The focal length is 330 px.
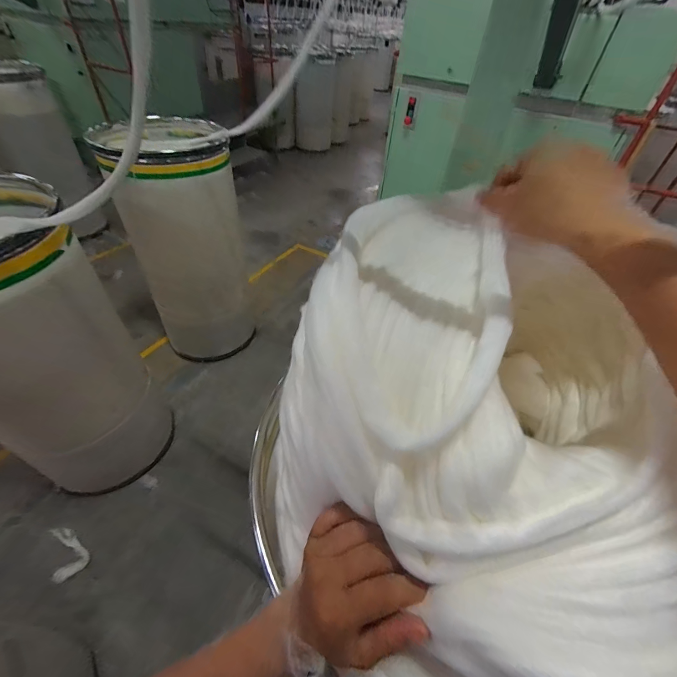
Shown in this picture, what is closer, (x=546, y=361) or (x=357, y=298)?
(x=357, y=298)

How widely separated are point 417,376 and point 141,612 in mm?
1470

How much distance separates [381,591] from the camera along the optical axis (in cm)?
21.7

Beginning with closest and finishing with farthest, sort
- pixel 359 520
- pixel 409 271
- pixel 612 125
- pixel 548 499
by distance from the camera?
1. pixel 548 499
2. pixel 359 520
3. pixel 409 271
4. pixel 612 125

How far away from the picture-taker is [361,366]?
240 mm

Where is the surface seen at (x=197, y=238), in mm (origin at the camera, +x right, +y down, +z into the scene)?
(-671, -472, 1565)

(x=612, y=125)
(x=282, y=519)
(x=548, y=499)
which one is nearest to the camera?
(x=548, y=499)

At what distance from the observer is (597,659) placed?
0.161m

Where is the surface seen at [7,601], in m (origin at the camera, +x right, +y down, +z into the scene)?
(-1.083, 0.862, 1.081)

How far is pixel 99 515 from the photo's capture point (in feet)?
4.244

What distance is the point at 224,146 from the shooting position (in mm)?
1355

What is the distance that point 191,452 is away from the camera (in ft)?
4.815

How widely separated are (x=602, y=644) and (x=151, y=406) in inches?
57.11

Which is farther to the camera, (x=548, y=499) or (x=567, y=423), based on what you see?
(x=567, y=423)

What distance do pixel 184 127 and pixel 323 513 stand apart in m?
1.906

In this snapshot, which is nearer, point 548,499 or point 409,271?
point 548,499

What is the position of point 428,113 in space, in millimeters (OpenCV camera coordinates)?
(522, -1299, 1903)

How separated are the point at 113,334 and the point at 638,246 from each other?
1677 millimetres

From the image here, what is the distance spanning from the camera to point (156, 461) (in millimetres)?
1435

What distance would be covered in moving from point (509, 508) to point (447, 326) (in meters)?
0.127

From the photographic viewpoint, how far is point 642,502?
0.619ft

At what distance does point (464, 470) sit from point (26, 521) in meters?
1.719

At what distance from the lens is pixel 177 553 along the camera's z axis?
1.247 m
